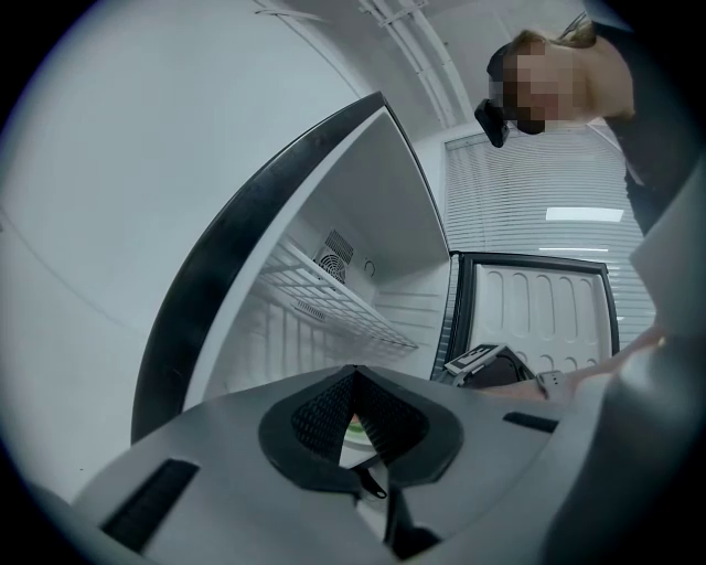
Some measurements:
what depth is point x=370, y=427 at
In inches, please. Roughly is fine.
3in
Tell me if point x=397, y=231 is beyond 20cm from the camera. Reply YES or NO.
YES
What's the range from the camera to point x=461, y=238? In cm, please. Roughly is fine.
54cm
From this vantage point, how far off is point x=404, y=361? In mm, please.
347mm
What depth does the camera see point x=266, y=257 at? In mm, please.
75mm
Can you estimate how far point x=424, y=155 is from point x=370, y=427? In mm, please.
1432mm
